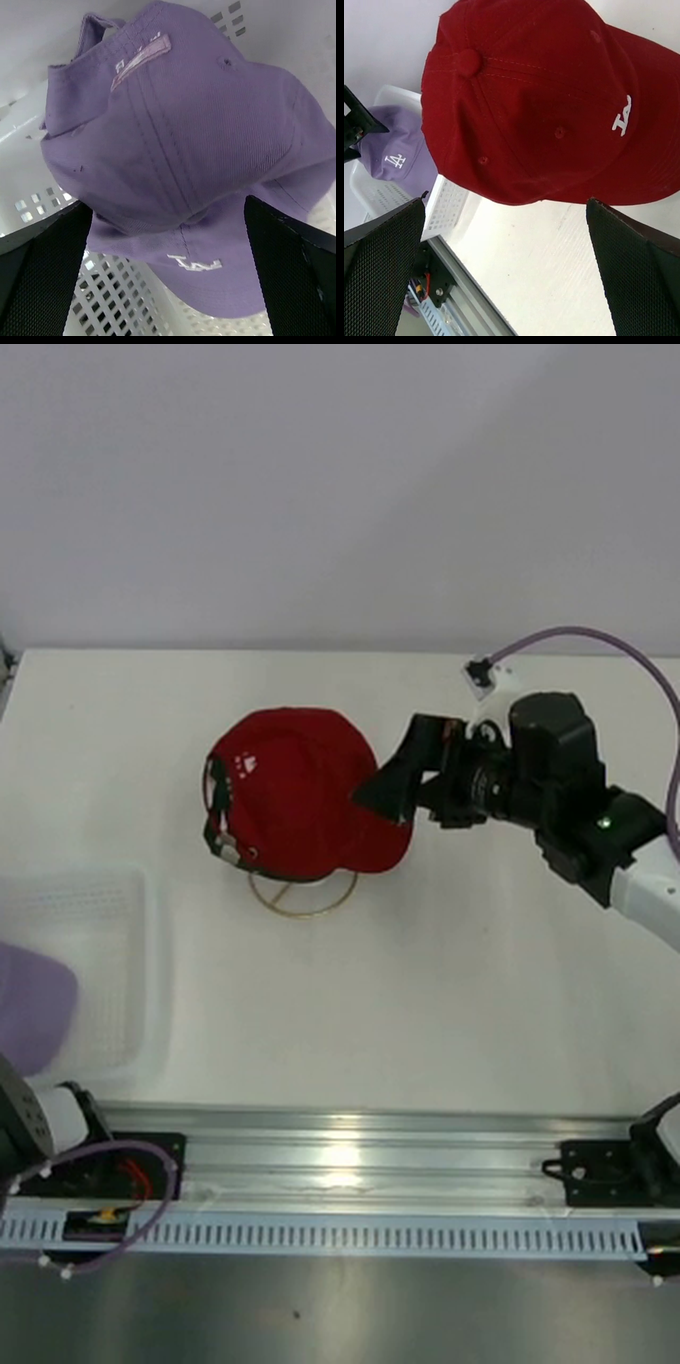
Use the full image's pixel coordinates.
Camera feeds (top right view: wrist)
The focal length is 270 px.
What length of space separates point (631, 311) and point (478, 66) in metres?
0.142

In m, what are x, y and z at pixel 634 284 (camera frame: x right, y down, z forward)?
(0.042, 0.040, 0.092)

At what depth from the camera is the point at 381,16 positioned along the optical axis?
596mm

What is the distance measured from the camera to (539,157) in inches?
7.41

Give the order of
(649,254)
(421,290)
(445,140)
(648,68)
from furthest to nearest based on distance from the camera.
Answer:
1. (421,290)
2. (648,68)
3. (445,140)
4. (649,254)

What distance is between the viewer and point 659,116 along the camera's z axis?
0.750ft

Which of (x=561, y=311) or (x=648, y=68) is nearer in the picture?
(x=648, y=68)

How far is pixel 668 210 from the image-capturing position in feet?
1.060

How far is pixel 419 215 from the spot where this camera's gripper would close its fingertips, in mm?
46

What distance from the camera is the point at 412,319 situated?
58.6 cm

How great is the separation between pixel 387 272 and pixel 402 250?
15 millimetres

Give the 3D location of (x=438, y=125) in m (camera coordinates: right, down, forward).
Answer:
(-0.055, -0.032, 0.200)

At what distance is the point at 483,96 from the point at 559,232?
0.950ft

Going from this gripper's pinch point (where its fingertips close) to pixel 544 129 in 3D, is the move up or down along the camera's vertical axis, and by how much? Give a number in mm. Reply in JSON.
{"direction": "up", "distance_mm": 43}

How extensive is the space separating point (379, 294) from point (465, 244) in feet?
1.445

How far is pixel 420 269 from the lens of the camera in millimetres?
540

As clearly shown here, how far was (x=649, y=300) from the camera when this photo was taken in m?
0.083

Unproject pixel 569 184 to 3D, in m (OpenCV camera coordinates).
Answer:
(0.049, 0.014, 0.235)

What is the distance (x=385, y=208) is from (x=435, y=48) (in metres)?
0.474

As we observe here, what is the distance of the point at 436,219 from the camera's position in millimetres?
462

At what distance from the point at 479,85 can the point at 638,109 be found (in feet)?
0.445

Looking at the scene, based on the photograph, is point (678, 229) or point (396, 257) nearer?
point (396, 257)

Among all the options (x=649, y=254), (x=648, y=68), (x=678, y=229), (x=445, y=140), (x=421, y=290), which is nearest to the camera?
(x=649, y=254)

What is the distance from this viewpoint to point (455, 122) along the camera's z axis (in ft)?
0.585

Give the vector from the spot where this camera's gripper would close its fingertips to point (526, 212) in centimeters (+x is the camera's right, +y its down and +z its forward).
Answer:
(2.8, 5.5, 29.7)

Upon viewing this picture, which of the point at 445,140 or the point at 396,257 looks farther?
the point at 445,140

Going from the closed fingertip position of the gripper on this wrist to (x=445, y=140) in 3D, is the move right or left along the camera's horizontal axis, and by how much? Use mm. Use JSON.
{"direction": "left", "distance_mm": 45}
